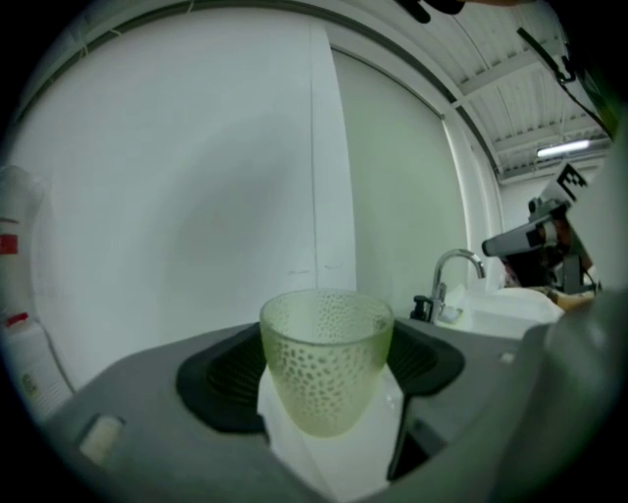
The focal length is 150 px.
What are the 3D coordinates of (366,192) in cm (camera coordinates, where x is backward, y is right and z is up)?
(-55.4, 20.0, 23.5)

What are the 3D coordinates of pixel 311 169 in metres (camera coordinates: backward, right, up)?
(-0.329, -0.012, 0.195)

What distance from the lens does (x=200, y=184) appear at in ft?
0.78

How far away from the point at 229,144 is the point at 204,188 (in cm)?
11.3

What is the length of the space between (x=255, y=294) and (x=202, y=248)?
13.7 cm

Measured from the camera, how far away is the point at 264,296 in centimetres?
28.5

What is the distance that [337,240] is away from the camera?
357 millimetres

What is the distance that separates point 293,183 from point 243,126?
0.19 meters

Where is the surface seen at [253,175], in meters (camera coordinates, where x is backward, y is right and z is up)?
(-0.279, -0.132, 0.159)

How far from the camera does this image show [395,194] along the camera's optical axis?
62.9 centimetres

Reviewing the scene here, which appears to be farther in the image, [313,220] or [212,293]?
[313,220]

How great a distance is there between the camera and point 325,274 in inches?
13.45

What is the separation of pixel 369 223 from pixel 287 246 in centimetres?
37.7

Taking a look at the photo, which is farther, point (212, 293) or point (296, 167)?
point (296, 167)

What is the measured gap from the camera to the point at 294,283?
312 millimetres

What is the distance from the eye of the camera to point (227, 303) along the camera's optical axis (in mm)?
257

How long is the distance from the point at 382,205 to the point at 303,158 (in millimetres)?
410

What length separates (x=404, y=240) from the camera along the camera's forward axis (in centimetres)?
64.1

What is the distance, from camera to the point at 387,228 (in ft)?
1.95

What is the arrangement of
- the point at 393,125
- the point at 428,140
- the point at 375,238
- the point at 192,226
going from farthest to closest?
1. the point at 428,140
2. the point at 393,125
3. the point at 375,238
4. the point at 192,226

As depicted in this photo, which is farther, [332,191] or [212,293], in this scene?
[332,191]

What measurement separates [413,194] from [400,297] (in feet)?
1.79

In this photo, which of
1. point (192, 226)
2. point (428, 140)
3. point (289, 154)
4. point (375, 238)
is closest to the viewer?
point (192, 226)
